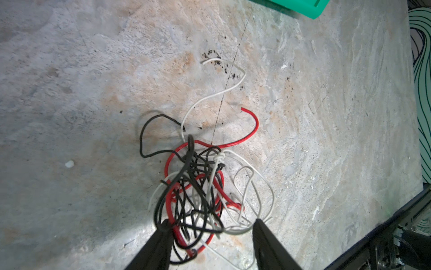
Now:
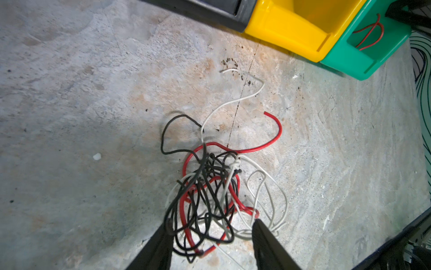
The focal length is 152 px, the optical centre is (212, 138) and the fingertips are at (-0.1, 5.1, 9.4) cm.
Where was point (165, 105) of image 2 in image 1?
[141, 106]
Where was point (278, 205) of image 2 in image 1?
[266, 200]
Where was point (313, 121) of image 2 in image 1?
[303, 112]
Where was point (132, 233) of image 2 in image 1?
[113, 238]
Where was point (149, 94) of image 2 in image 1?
[123, 94]
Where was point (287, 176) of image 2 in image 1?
[276, 170]
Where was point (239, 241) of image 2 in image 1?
[226, 237]
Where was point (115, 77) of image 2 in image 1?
[83, 78]
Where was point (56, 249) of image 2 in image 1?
[33, 259]
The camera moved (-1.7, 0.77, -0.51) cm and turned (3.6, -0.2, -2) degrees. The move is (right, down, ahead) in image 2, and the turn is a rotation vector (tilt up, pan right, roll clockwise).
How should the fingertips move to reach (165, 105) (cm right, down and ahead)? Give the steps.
In image 1: (141, 106)
Lens distortion: small
Corrected for the turn = (141, 106) rotated by (-3.6, 0.2, 2) degrees = (143, 113)
Disparity in x = 143 − 165 = -22 px
Pixels from centre = 143 − 212 = -69 px
Depth = (focal length × move right − pixels from centre × move ahead) / disparity = (152 × (-1.7) − (-69) × (-0.51)) / (-22) = (-258.4 − 35.19) / (-22) = -293.59 / (-22) = 13.3 cm
Right of the camera ≈ -4.1 cm
Down from the camera ≈ -2.7 cm
From the fingertips = (right, down, depth) − fingertips = (-4.1, -2.7, 13.3) − (-0.1, 5.1, 9.4) = (-4.0, -7.8, 3.9) cm
Would closing now pinch that exact spot? no
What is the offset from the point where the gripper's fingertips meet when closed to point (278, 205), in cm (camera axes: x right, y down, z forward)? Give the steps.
In image 1: (266, 200)
Lens distortion: small
Corrected for the turn = (266, 200) rotated by (-3.6, 0.2, 2) degrees = (266, 213)
Disparity in x = 266 − 278 = -12 px
Pixels from centre = 266 − 212 = 54 px
Depth = (focal length × move right − pixels from centre × move ahead) / disparity = (152 × (-1.7) − 54 × (-0.51)) / (-12) = (-258.4 − (-27.54)) / (-12) = -230.86 / (-12) = 19.2 cm
Right of the camera ≈ 8.5 cm
Down from the camera ≈ 7.9 cm
From the fingertips = (right, down, depth) − fingertips = (8.5, 7.9, 19.2) − (-0.1, 5.1, 9.4) = (8.6, 2.8, 9.8) cm
Would closing now pinch that exact spot? no
